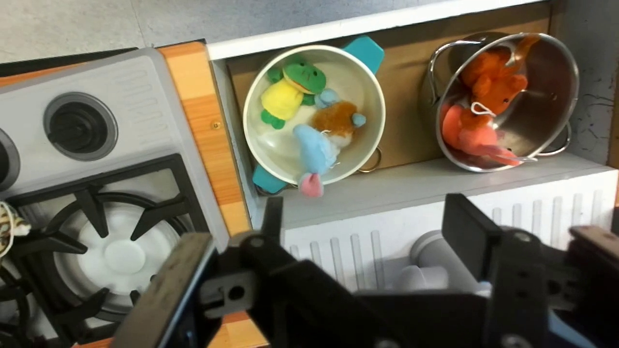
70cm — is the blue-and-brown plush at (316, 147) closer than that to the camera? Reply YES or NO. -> YES.
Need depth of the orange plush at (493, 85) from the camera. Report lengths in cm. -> 33.9cm.
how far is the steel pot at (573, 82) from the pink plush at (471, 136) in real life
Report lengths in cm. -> 9.3cm.
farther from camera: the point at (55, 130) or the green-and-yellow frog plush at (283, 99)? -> The green-and-yellow frog plush at (283, 99).
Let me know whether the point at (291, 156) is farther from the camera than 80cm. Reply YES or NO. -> NO.
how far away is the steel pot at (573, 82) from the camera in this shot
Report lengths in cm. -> 31.5cm.
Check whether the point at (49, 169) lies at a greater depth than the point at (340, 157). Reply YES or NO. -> NO.
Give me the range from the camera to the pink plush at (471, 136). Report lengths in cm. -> 34.8cm.
